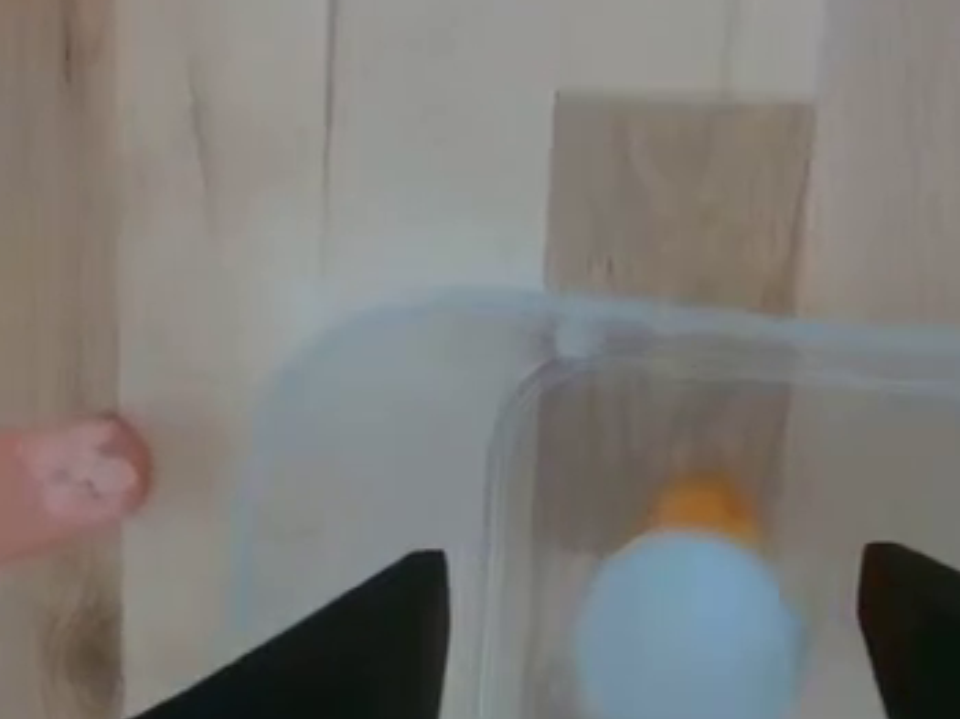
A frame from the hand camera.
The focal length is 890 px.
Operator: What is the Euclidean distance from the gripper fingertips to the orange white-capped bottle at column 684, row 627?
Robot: Distance is 12 mm.
